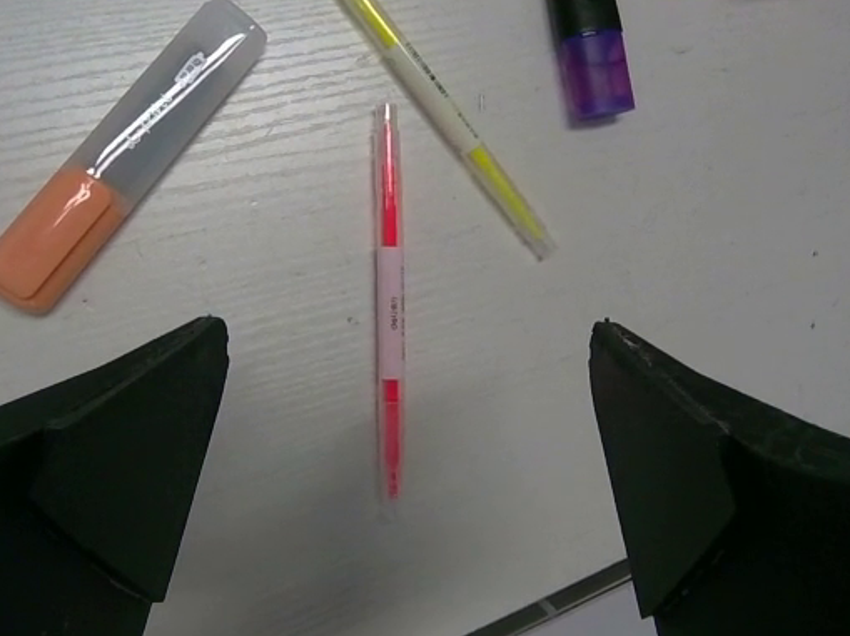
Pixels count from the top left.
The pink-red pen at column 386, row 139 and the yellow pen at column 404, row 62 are 30 millimetres apart.
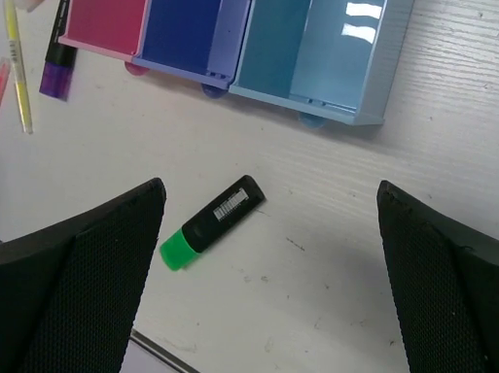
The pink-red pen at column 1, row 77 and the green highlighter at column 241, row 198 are 339 millimetres apart.
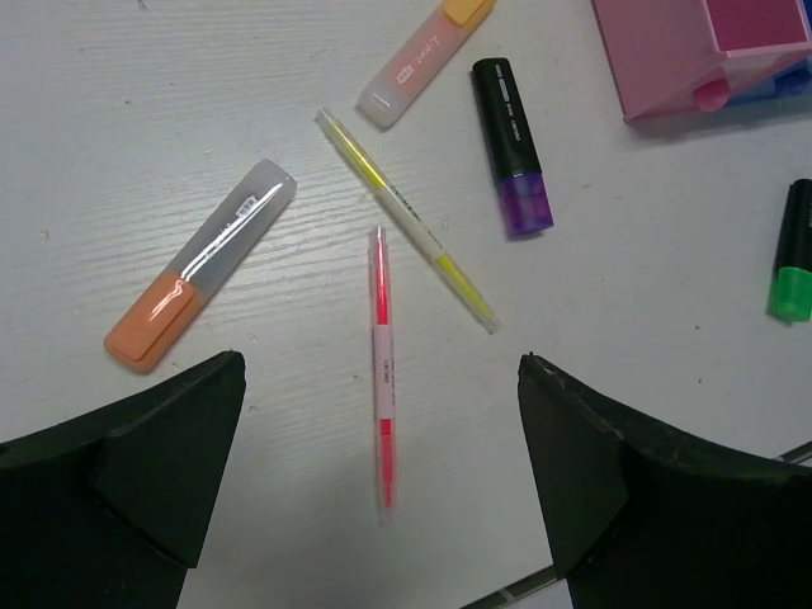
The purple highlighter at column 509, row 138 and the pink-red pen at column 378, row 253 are 102 millimetres apart.
